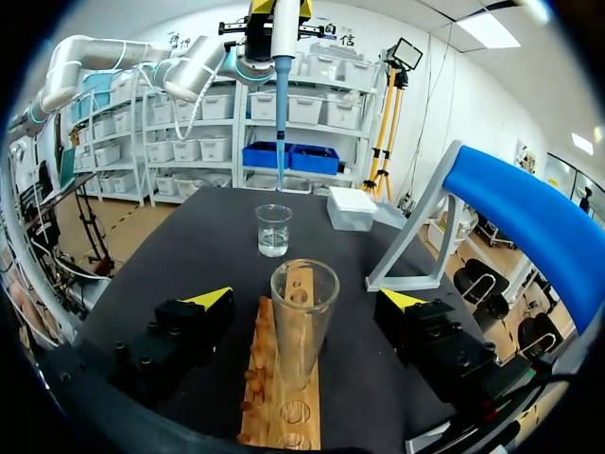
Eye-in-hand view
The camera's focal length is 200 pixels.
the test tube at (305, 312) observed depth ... 6.2 centimeters
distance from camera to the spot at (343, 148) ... 214.8 centimeters
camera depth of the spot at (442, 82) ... 165.5 centimeters
